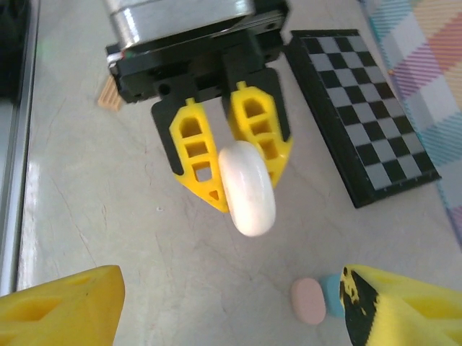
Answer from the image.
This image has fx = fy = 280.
1. In the frame, are the jaws right or left of the pink case at 311,300? Answer in JSON.
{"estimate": "left"}
2. Answer farther or closer: relative to the camera, which way must the white case at 247,189 move to reach the pink case at 311,300? Answer in JSON.
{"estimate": "farther"}
3. The white case at 247,189 stays put; to reach it, must the blue case at 330,292 move farther from the camera or closer to it? Answer in JSON.
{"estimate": "closer"}
4. To reach the white case at 247,189, does the blue case at 330,292 need to go left or right, judging by the image? Answer in JSON.
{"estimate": "left"}
5. In the picture, does the path from the pink case at 311,300 to the white case at 247,189 go down or up? Answer in JSON.
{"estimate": "up"}
6. In the photo, compared with the blue case at 330,292, is the white case at 247,189 down or up? Answer in JSON.
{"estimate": "up"}
